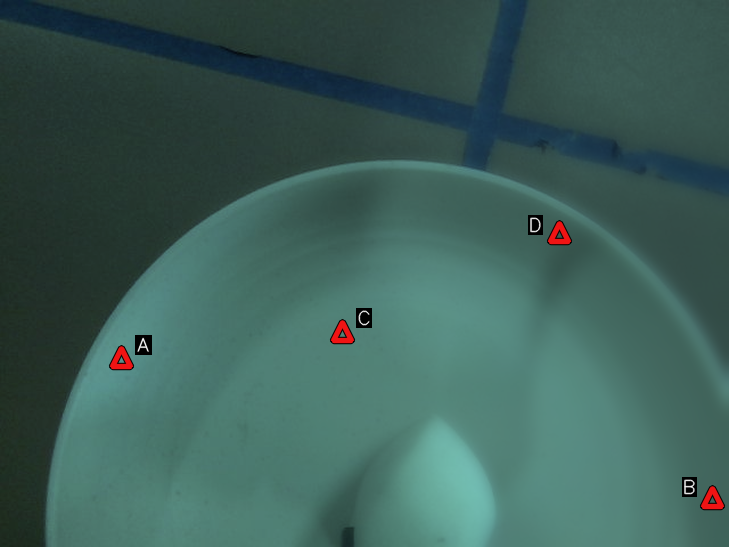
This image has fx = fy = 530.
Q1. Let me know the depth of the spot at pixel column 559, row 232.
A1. Roughly 0.168 meters from the viewpoint.

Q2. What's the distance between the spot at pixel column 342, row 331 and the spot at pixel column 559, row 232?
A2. I'd say 0.078 meters.

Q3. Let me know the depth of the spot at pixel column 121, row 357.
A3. Approximately 0.163 meters.

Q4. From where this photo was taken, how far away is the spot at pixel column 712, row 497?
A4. 0.160 meters, roughly.

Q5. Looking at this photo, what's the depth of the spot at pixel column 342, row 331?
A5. The spot at pixel column 342, row 331 sits about 0.182 meters away.

